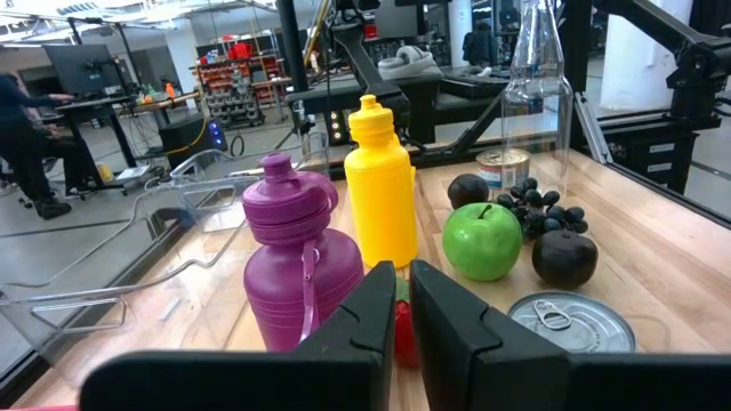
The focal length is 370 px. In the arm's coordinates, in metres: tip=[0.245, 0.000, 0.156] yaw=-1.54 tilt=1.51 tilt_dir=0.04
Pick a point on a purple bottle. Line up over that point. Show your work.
Purple bottle: at (303, 272)
Spot straight below the gripper: below the picture
Offset right in the picture: about -0.053 m
Offset up in the picture: about 0.073 m
Picture right, in the arm's axes = (cos(yaw), sin(yaw)) = (cos(-1.54), sin(-1.54)) = (0.031, -1.000)
Picture up, in the arm's axes = (-sin(yaw), cos(yaw)) = (1.000, 0.031)
Move = offset right * picture right + offset up * picture up = -0.053 * (0.031, -1.000) + 0.073 * (1.000, 0.031) = (0.071, 0.055) m
Target = tip + move = (0.245, 0.000) + (0.071, 0.055) = (0.316, 0.055) m
Length of the move = sqrt(0.071^2 + 0.055^2) = 0.090 m
Lined up already (within 0.02 m)? 0.090 >= 0.02, so no
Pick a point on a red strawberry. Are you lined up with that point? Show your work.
Red strawberry: at (404, 340)
Spot straight below the gripper: below the picture
Offset right in the picture: about -0.007 m
Offset up in the picture: about 0.127 m
Picture right, in the arm's axes = (cos(yaw), sin(yaw)) = (cos(-1.54), sin(-1.54)) = (0.031, -1.000)
Picture up, in the arm's axes = (-sin(yaw), cos(yaw)) = (1.000, 0.031)
Move = offset right * picture right + offset up * picture up = -0.007 * (0.031, -1.000) + 0.127 * (1.000, 0.031) = (0.127, 0.011) m
Target = tip + move = (0.245, 0.000) + (0.127, 0.011) = (0.372, 0.011) m
Length of the move = sqrt(0.127^2 + 0.011^2) = 0.127 m
Lined up (within 0.02 m)? 0.127 >= 0.02, so no
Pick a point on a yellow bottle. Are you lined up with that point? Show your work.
Yellow bottle: at (379, 170)
Spot straight below the gripper: below the picture
Offset right in the picture: about -0.010 m
Offset up in the picture: about 0.272 m
Picture right, in the arm's axes = (cos(yaw), sin(yaw)) = (cos(-1.54), sin(-1.54)) = (0.031, -1.000)
Picture up, in the arm's axes = (-sin(yaw), cos(yaw)) = (1.000, 0.031)
Move = offset right * picture right + offset up * picture up = -0.010 * (0.031, -1.000) + 0.272 * (1.000, 0.031) = (0.272, 0.018) m
Target = tip + move = (0.245, 0.000) + (0.272, 0.018) = (0.517, 0.018) m
Length of the move = sqrt(0.272^2 + 0.018^2) = 0.273 m
Lined up (within 0.02 m)? 0.273 >= 0.02, so no
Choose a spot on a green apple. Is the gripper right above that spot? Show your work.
Green apple: at (481, 233)
Spot straight below the gripper: below the picture
Offset right in the picture: about 0.080 m
Offset up in the picture: about 0.229 m
Picture right, in the arm's axes = (cos(yaw), sin(yaw)) = (cos(-1.54), sin(-1.54)) = (0.031, -1.000)
Picture up, in the arm's axes = (-sin(yaw), cos(yaw)) = (1.000, 0.031)
Move = offset right * picture right + offset up * picture up = 0.080 * (0.031, -1.000) + 0.229 * (1.000, 0.031) = (0.231, -0.073) m
Target = tip + move = (0.245, 0.000) + (0.231, -0.073) = (0.476, -0.073) m
Length of the move = sqrt(0.231^2 + (-0.073)^2) = 0.242 m
Lined up (within 0.02 m)? 0.242 >= 0.02, so no
